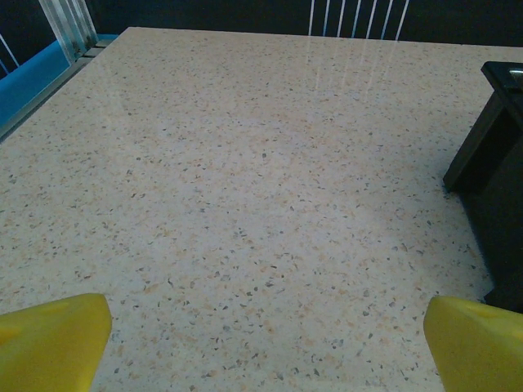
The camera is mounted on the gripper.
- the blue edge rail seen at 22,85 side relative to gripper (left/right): left
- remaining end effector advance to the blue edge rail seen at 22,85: 0.32 meters
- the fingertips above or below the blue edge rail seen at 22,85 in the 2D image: below
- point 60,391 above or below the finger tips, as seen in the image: below
